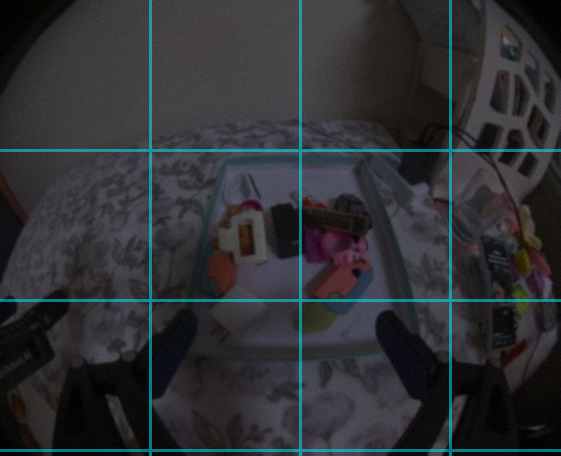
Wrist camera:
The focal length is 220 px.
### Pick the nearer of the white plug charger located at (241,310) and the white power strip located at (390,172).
the white plug charger

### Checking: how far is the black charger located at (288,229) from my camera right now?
~22 centimetres

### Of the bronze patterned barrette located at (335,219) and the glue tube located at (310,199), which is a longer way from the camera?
the glue tube

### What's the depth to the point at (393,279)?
~23 centimetres

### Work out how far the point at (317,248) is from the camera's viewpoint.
~24 centimetres

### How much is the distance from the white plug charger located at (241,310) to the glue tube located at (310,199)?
~16 centimetres

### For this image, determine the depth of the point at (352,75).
~39 centimetres

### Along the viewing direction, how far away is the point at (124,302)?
~22 centimetres

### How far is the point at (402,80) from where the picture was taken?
~37 centimetres

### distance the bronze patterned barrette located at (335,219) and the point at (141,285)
~25 centimetres

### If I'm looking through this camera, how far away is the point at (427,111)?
~42 centimetres

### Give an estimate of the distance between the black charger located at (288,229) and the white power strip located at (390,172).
~22 centimetres

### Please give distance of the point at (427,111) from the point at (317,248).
~56 centimetres

